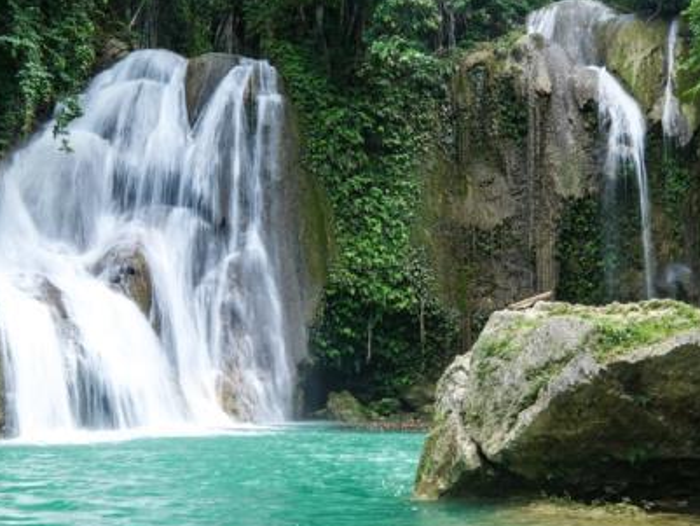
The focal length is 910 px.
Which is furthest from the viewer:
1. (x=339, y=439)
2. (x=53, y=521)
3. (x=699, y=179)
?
(x=699, y=179)

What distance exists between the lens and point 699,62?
1894cm

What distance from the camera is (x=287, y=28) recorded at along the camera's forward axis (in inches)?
932

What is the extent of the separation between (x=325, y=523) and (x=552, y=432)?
1795 mm

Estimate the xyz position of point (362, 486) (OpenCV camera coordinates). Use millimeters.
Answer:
(116, 2082, 8471)

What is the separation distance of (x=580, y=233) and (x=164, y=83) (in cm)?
1035

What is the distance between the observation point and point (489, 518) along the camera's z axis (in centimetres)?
654

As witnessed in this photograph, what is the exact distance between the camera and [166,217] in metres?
19.6

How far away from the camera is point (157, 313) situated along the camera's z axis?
17.6 meters

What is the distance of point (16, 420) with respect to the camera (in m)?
13.7

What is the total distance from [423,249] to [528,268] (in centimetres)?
241

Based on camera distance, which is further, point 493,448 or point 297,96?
point 297,96

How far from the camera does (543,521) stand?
20.8 ft

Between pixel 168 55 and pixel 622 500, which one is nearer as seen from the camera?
pixel 622 500

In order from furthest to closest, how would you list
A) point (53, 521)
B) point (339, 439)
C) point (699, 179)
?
1. point (699, 179)
2. point (339, 439)
3. point (53, 521)

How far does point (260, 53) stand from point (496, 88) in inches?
287

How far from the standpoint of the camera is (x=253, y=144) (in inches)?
814

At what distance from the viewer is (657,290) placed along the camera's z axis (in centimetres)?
2012

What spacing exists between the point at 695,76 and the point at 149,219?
503 inches

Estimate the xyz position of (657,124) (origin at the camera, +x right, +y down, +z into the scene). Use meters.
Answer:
(7.03, -3.15, 20.56)

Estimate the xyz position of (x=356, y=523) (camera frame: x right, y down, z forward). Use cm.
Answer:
(5, 186, 651)

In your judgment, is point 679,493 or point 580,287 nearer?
point 679,493

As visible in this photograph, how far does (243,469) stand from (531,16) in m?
18.2
